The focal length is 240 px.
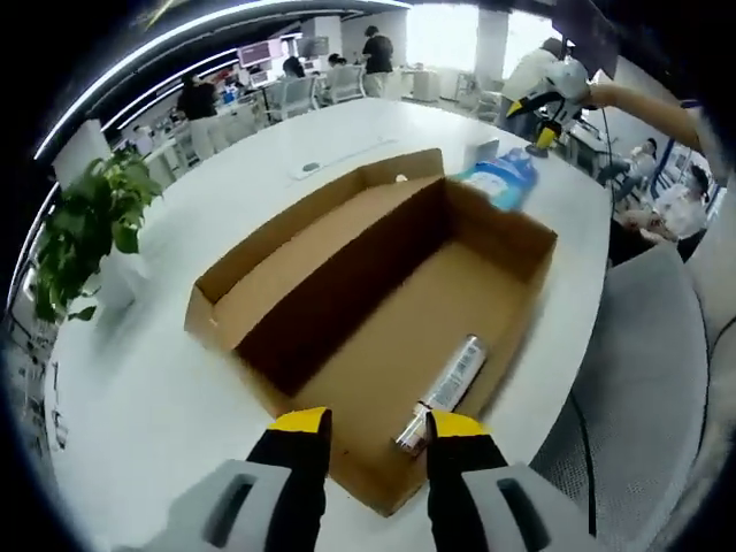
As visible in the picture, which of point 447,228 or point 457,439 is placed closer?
point 457,439

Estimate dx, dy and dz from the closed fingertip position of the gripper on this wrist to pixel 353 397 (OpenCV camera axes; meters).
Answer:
(-0.022, 0.040, 0.089)

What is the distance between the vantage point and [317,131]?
607 millimetres

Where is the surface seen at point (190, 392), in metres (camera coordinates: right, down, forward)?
(-0.234, 0.114, 0.216)

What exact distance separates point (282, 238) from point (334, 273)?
0.144 meters

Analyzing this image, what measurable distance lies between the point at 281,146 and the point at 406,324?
0.654 m

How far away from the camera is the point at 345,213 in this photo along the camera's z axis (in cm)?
28.9

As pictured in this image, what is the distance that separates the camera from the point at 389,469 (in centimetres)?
17.6

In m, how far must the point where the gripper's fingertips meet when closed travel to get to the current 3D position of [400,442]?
0.083

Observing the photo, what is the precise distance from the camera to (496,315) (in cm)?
25.2

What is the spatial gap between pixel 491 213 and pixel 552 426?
0.248 metres

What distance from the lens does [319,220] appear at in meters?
0.325

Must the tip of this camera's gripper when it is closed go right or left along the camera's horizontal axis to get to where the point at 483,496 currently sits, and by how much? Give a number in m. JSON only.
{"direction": "right", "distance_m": 0.031}

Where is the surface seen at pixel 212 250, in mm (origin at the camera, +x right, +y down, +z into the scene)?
(-291, -88, 342)

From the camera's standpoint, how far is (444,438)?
0.082 metres

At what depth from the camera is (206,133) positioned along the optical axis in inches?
58.87

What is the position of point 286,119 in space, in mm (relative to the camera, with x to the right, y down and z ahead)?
(-937, -1842, 1809)

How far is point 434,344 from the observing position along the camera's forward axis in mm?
238

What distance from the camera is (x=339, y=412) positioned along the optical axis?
206 millimetres

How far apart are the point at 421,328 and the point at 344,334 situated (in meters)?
0.080

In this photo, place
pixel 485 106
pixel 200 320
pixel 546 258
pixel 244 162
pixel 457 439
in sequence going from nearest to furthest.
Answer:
pixel 457 439 < pixel 200 320 < pixel 546 258 < pixel 244 162 < pixel 485 106

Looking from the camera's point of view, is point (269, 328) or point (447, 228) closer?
point (269, 328)

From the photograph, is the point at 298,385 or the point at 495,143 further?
the point at 495,143

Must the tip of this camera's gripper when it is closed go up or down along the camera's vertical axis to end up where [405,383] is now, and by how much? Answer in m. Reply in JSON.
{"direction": "down", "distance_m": 0.028}

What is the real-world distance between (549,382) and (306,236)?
0.333 meters

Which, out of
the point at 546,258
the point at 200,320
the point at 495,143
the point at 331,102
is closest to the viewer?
the point at 200,320

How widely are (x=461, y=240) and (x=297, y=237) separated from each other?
0.723 feet
